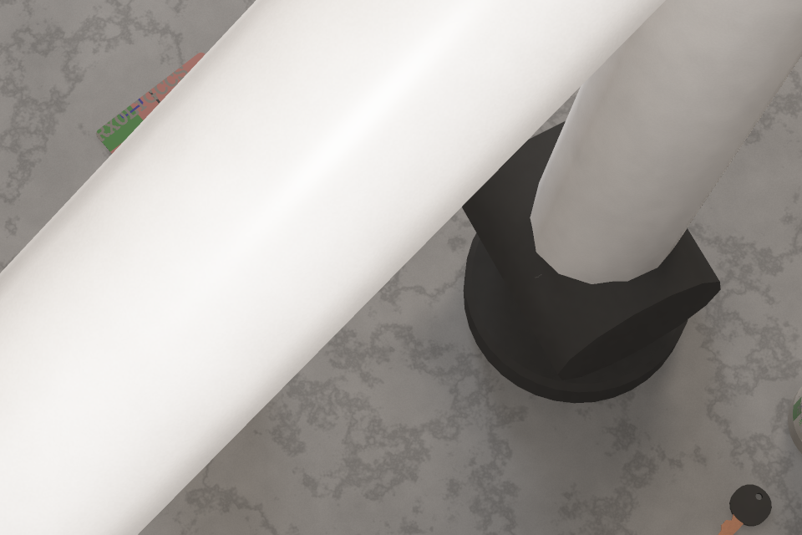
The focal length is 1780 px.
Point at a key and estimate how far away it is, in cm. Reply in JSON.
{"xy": [747, 509], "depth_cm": 103.1}
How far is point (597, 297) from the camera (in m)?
0.927
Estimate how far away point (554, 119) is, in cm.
110.9
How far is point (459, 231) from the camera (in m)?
1.087
